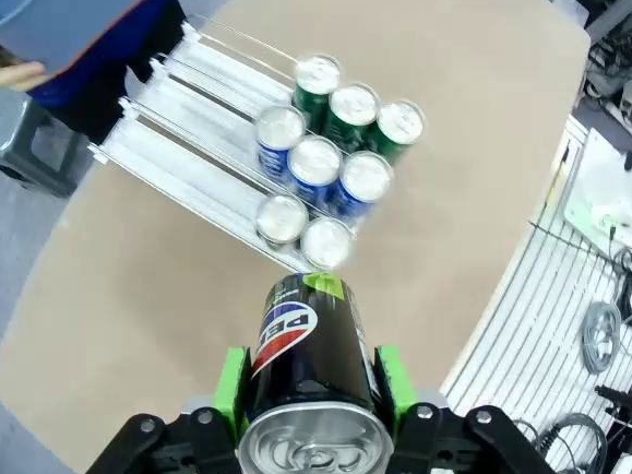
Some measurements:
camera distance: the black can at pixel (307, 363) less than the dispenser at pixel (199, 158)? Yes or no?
yes

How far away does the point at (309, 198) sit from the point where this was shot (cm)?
~43.0 centimetres

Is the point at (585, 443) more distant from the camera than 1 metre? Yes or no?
no

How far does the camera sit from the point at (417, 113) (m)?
~0.400 metres

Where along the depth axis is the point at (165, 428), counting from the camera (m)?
~0.096 metres

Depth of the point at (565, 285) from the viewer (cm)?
~67.4 centimetres

